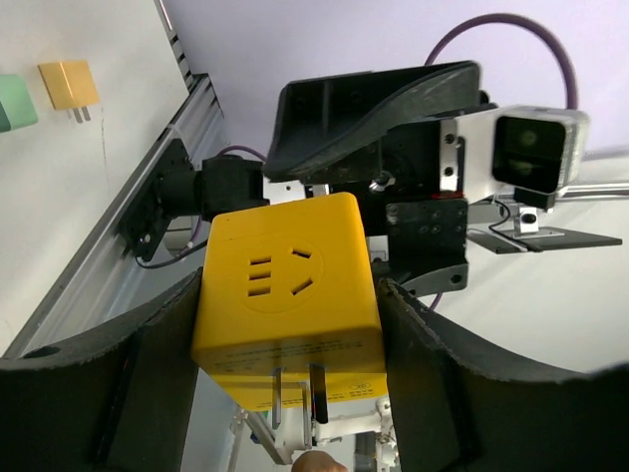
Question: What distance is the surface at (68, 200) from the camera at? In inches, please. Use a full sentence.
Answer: Seen from the camera, the surface at (68, 200) lies at a depth of 15.3 inches.

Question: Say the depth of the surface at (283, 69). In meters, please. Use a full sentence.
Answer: The surface at (283, 69) appears at a camera distance of 0.691 meters.

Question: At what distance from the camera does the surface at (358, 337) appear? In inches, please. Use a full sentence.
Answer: From the lens, the surface at (358, 337) is about 4.6 inches away.

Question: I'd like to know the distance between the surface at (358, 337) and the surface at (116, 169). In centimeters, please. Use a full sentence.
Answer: The vector from the surface at (358, 337) to the surface at (116, 169) has a length of 44.0 centimeters.

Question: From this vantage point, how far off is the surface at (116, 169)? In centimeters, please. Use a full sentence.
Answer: The surface at (116, 169) has a depth from the camera of 46.1 centimeters.

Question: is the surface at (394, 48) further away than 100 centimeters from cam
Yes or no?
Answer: no

